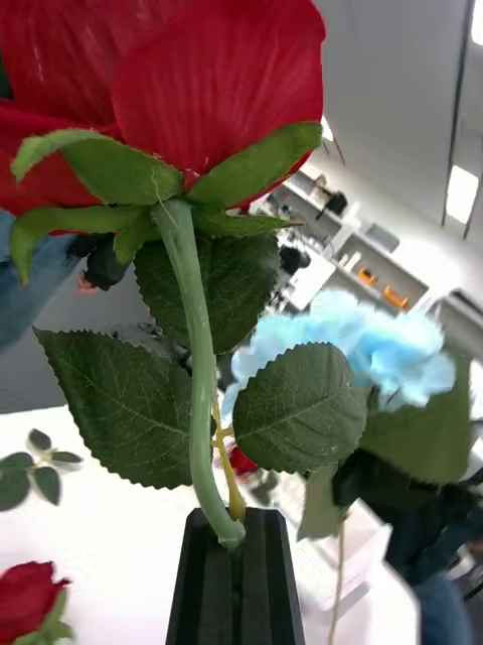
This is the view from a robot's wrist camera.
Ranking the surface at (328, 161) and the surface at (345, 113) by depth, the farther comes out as the surface at (328, 161).
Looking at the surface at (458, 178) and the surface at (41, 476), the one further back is the surface at (458, 178).
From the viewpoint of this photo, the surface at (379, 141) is 4.59 metres away.
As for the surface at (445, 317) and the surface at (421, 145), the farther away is the surface at (445, 317).
